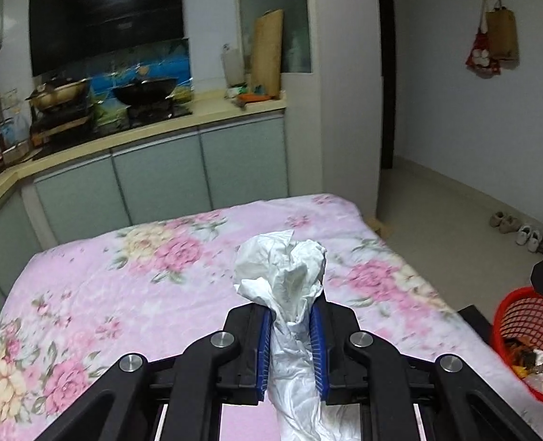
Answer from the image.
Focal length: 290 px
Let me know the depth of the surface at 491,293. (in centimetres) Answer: 107.0cm.
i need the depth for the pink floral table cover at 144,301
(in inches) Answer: 14.4in.
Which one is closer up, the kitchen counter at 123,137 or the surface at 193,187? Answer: The kitchen counter at 123,137.
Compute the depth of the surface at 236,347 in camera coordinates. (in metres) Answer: 0.077m.
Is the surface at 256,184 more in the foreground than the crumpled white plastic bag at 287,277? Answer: No.
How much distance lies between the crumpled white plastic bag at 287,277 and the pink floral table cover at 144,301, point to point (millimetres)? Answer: 336mm.
